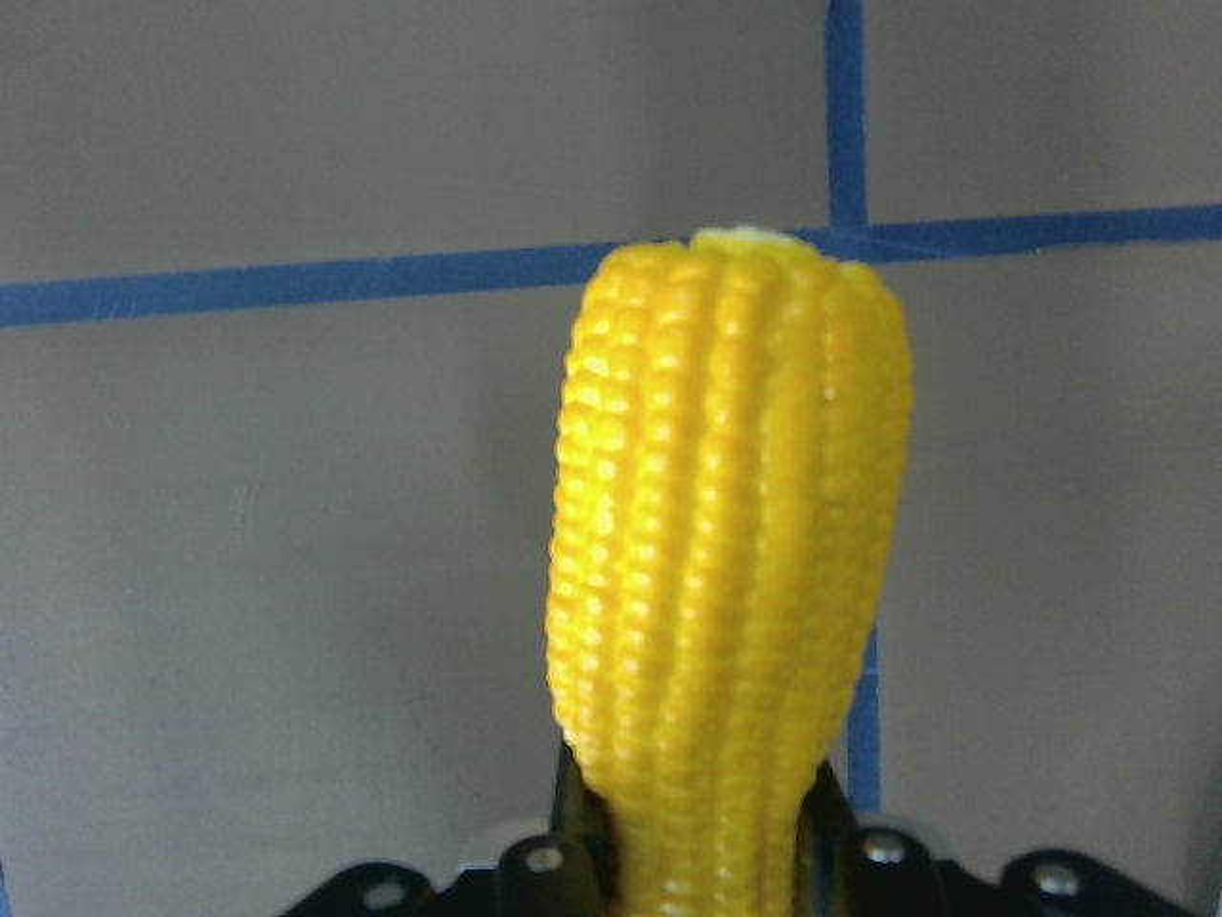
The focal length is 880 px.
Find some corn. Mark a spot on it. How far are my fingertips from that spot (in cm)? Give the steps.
Where the fingertips would meet: pixel (684, 778), depth ≈ 16.0 cm
Corn: pixel (736, 400), depth ≈ 11.6 cm
Ahead = object depth - fingertip depth = 11.6 - 16.0 = -4.4 cm
Right of the fingertips ≈ 0.3 cm
Down from the fingertips ≈ -6.6 cm
Straight-line distance = √(ahead² + right² + down²) = √((-4.4)² + 0.3² + (-6.6)²) = 7.9 cm
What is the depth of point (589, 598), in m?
0.128
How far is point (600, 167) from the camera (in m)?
0.218
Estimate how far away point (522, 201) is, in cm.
21.7
